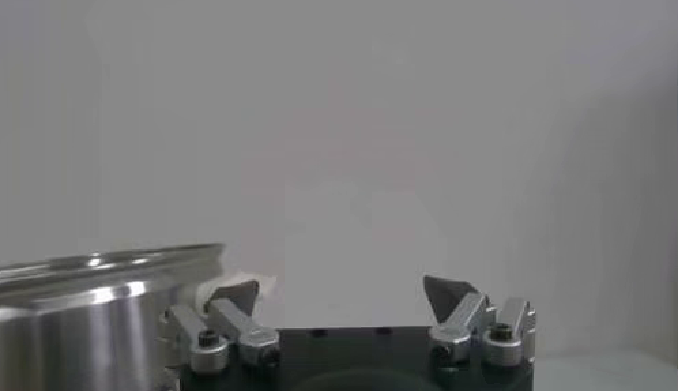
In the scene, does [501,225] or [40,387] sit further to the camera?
[501,225]

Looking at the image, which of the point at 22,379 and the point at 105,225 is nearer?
the point at 22,379

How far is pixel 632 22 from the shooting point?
60.5cm

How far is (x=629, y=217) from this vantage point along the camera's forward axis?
59.6 cm

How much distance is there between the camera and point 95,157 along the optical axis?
1.856ft

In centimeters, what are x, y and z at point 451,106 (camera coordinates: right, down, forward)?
(14.7, -11.6, 59.1)

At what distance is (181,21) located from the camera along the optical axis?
0.580m

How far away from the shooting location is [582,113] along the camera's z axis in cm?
59.8

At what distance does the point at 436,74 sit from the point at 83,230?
0.497 metres

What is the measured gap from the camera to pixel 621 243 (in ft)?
1.949

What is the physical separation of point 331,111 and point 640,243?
44.4 centimetres

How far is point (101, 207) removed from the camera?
564 mm

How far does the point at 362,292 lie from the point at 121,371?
38.9 cm

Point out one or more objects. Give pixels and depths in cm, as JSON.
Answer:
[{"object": "steamer", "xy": [23, 327], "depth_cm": 19.2}]

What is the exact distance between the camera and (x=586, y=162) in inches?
23.46

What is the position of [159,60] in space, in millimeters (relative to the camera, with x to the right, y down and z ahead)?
(-234, -176, 578)

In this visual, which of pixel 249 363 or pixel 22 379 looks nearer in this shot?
pixel 249 363

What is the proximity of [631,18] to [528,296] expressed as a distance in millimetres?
398
